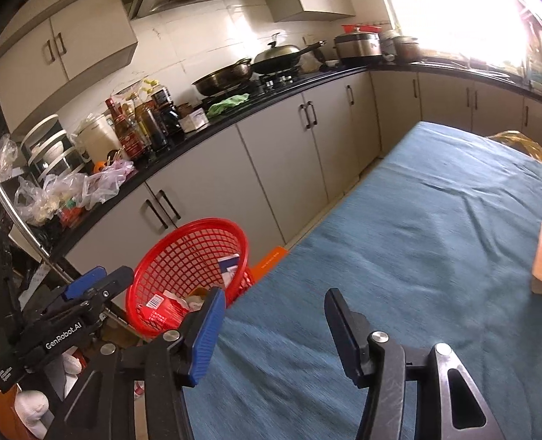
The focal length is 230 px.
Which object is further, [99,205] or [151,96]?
[151,96]

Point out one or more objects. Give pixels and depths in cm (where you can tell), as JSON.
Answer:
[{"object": "red packet", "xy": [160, 309], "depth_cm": 28.8}, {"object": "blue tablecloth", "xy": [426, 237], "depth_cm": 20.3}, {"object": "red basket", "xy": [160, 266], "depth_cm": 35.2}, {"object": "blue-and-white carton", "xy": [229, 266]}]

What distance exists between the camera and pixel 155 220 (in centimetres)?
69.9

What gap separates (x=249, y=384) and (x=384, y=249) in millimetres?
183

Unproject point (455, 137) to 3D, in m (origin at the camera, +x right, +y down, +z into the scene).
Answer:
(0.384, -0.182, 0.333)

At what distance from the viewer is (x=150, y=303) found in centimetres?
28.8

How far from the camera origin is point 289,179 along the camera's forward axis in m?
1.054

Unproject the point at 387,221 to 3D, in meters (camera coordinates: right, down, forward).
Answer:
(0.135, 0.000, 0.238)

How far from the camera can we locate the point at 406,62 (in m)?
1.109

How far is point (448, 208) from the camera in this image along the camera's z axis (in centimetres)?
21.8

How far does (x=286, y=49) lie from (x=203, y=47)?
484mm

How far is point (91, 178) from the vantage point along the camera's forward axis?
20.44 inches

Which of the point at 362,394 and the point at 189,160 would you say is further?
the point at 189,160

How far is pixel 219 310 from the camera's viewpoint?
0.104 meters

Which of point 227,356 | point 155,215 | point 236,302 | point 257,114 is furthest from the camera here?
point 257,114

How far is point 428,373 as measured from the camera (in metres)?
0.052

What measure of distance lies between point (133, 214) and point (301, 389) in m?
0.706

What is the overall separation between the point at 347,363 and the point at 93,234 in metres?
0.769
